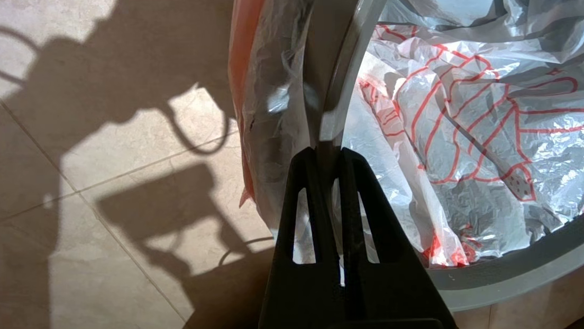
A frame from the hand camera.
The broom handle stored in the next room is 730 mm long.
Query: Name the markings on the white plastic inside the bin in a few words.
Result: Red printed lines
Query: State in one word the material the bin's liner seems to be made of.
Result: Plastic
Query: distance camera the point at (x=467, y=138)
Tell me briefly.
Result: I'd say 0.224m.
Query: What is the distance between the camera and point (x=434, y=78)? Tell me briefly.
Result: Maybe 0.242m.
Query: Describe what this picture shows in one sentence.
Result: A black gripper holds the grey rim of a bin lined with plastic bags, with shadows falling on a tiled floor beside it.
Query: From the camera's point of view, is point (x=342, y=69) more than 0.07m away? (yes/no)
Result: yes
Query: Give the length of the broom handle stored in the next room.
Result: 730 mm
